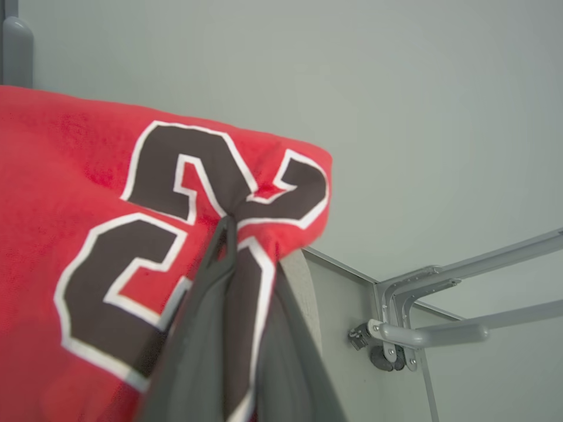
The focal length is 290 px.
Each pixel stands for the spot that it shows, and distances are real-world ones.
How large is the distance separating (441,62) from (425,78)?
2.7 cm

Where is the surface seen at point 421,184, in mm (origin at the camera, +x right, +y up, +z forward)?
(282, 55, 626)

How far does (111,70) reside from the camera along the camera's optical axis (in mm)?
398

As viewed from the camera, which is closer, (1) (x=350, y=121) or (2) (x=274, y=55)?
(2) (x=274, y=55)

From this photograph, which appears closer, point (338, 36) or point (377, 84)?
point (338, 36)

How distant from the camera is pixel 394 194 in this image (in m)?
0.653

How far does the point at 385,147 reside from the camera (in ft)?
1.791

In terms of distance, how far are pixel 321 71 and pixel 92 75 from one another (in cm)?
34.8

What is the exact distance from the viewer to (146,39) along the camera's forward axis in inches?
14.49

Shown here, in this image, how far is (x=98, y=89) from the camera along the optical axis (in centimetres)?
42.1

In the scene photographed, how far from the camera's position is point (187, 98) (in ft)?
1.460

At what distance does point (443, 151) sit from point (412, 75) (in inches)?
7.09

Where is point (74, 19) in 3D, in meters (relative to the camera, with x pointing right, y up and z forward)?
(-0.274, 0.257, 0.337)

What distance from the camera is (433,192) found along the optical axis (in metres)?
0.645

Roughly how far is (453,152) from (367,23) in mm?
301

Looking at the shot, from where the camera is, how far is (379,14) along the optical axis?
368 millimetres
